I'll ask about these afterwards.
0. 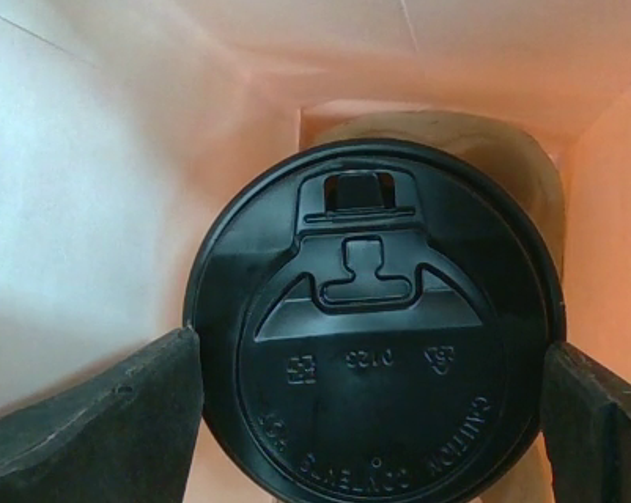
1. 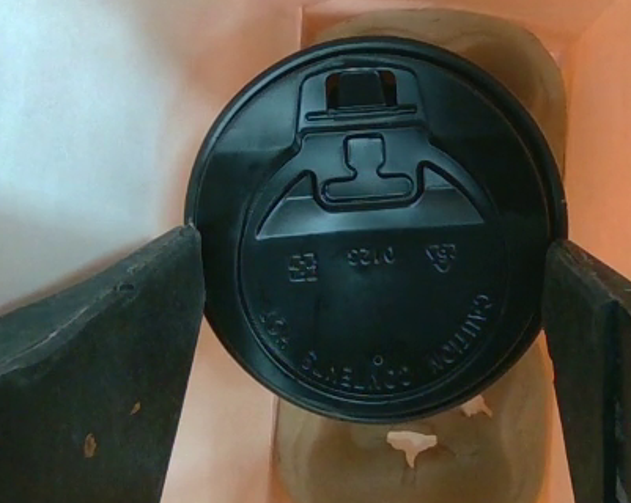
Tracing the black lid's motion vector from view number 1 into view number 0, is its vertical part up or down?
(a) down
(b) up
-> a
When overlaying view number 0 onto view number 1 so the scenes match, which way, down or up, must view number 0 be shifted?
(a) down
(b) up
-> b
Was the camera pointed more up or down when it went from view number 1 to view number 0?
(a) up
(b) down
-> a
